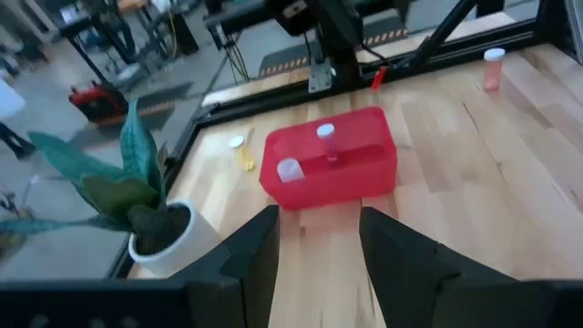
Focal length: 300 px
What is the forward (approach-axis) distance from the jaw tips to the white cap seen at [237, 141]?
Around 41.2 centimeters to go.

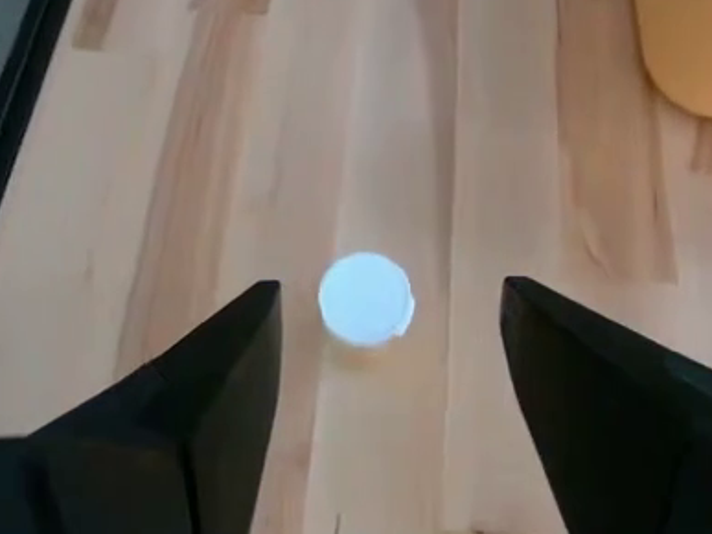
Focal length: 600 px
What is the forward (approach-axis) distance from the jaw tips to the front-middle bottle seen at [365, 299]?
Around 5.2 centimeters to go.

